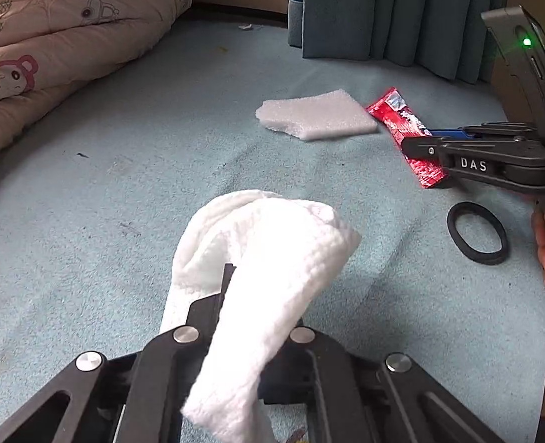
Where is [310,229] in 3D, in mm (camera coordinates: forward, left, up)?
(97, -12, -3)

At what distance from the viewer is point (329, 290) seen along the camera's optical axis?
0.170m

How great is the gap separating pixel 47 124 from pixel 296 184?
0.304 m

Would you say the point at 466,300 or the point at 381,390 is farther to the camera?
the point at 466,300

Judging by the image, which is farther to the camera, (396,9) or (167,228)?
(396,9)

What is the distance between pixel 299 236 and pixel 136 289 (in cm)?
11.4

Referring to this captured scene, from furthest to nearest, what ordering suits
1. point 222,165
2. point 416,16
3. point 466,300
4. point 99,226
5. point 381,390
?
point 416,16, point 222,165, point 99,226, point 466,300, point 381,390

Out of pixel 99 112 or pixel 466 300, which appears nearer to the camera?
pixel 466 300

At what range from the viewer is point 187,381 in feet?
0.230

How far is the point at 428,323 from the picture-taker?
0.508 ft

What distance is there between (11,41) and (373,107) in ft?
1.337

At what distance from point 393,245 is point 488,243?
0.086m

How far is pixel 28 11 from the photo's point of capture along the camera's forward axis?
204 millimetres

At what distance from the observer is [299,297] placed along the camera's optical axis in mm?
84

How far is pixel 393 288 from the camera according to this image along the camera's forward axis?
6.69 inches

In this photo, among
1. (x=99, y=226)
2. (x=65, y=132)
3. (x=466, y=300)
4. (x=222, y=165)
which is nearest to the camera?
(x=466, y=300)

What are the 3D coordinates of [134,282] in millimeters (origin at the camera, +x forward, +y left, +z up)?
(165, 80, -36)

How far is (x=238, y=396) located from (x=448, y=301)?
0.152 meters

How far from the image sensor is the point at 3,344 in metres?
0.124

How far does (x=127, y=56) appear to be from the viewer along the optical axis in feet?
1.175

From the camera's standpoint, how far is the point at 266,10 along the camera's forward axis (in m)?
0.503

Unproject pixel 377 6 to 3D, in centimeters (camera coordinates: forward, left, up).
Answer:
(35.4, -16.4, 31.1)

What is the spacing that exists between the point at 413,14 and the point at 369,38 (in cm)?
8.6
